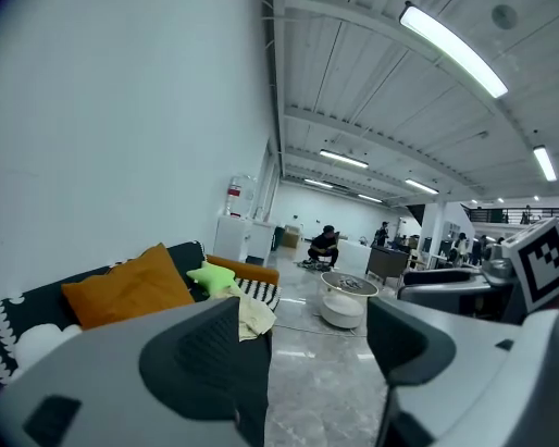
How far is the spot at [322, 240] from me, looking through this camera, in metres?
3.434 m
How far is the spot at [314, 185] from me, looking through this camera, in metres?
5.011 m
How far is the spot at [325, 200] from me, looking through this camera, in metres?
4.983 m
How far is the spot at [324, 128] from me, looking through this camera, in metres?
3.025 m
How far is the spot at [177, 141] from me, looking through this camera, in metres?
0.763 m
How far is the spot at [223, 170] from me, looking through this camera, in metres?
1.443 m
